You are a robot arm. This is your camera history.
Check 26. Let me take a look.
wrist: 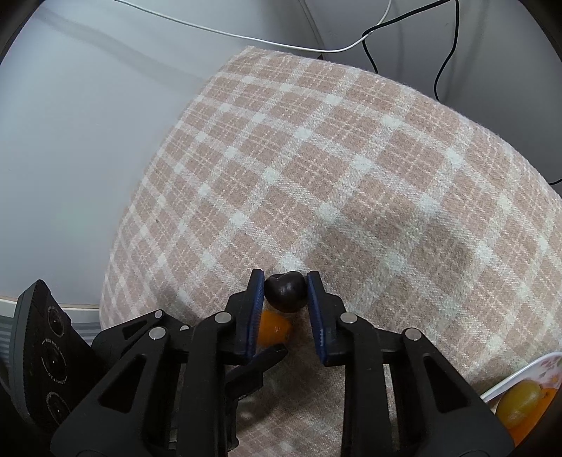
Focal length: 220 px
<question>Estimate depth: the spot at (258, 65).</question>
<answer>approximately 18.2 cm</answer>
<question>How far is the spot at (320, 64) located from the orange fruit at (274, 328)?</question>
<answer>approximately 20.6 cm</answer>
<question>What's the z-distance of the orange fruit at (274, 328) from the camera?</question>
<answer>approximately 11.2 cm</answer>
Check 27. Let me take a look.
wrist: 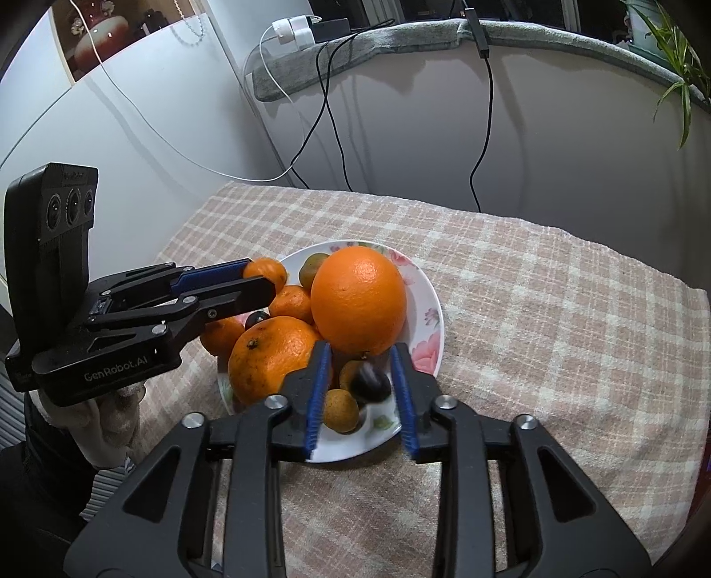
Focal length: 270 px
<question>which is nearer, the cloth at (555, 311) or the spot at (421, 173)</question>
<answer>the cloth at (555, 311)</answer>
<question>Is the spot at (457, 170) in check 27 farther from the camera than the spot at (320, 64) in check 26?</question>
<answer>yes</answer>
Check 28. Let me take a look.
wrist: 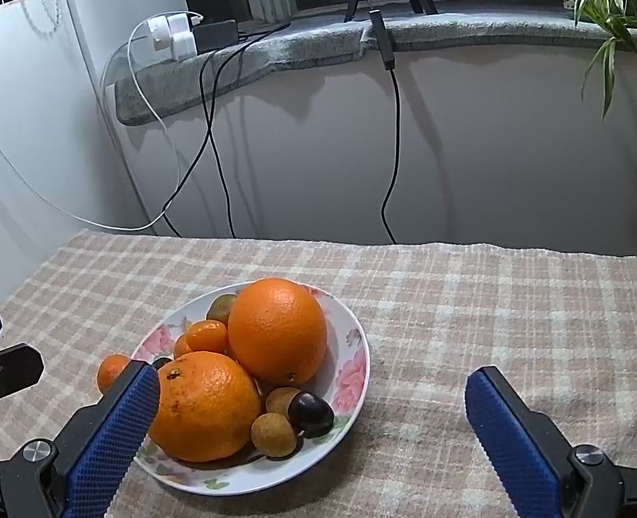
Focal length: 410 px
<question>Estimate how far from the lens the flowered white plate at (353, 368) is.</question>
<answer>approximately 24.7 cm</answer>
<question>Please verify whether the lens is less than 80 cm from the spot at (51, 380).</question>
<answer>yes</answer>
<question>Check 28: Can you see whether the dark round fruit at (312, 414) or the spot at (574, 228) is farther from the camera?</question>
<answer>the spot at (574, 228)</answer>
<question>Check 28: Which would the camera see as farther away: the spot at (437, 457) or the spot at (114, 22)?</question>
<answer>the spot at (114, 22)</answer>
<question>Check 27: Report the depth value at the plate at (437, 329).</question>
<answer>approximately 16.7 cm</answer>
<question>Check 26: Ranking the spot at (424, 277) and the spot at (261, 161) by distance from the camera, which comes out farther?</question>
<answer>the spot at (261, 161)</answer>
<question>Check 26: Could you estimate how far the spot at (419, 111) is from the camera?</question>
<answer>approximately 10.9 cm</answer>
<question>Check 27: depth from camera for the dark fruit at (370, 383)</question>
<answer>approximately 15.3 cm</answer>
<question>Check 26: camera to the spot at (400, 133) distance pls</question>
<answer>approximately 11.3 cm</answer>
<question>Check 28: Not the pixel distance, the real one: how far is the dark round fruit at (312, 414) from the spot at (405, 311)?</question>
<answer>approximately 13.5 cm</answer>
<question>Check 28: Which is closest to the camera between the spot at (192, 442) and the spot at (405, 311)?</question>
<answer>the spot at (192, 442)</answer>
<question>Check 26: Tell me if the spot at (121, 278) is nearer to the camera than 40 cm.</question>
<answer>yes</answer>
